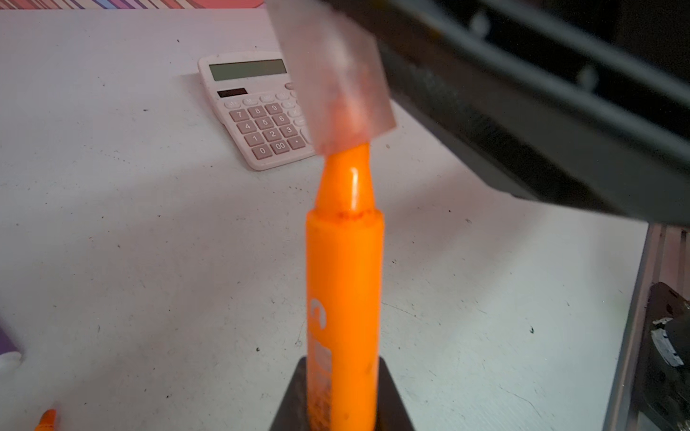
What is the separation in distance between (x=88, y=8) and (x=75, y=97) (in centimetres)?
23.0

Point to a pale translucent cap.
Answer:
(333,80)

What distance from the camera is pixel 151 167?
287 mm

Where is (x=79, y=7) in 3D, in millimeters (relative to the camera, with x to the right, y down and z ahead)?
(-376, -276, 429)

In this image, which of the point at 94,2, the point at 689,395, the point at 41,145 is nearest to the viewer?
the point at 41,145

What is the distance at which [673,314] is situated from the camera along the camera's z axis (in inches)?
14.89

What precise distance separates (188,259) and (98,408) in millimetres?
97

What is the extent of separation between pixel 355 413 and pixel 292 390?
1.5cm

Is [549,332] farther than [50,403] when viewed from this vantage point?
Yes

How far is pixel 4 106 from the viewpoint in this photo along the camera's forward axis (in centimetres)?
27.8

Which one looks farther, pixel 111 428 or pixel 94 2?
pixel 94 2

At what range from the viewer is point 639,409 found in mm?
299

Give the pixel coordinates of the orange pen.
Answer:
(343,292)

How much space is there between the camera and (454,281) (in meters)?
0.320

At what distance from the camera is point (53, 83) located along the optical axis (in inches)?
12.28

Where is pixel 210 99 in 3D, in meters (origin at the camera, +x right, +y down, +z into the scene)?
(-0.161, -0.130, 0.369)

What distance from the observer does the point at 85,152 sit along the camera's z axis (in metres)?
0.276

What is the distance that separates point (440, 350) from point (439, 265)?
81 millimetres

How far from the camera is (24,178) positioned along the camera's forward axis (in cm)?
24.5
